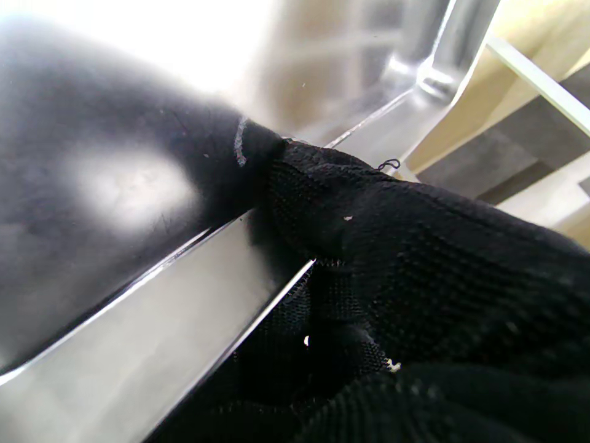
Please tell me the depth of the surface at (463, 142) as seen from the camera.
About 480 millimeters from the camera.

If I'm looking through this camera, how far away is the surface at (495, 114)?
Depth: 461 millimeters.

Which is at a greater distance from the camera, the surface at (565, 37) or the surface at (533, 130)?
The surface at (533, 130) is the more distant one.

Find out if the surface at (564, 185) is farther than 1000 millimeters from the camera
No.

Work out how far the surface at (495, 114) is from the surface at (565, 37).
About 106 millimeters apart.

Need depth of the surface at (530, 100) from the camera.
It's about 492 millimeters away.

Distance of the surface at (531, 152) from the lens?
Its depth is about 463 millimeters.

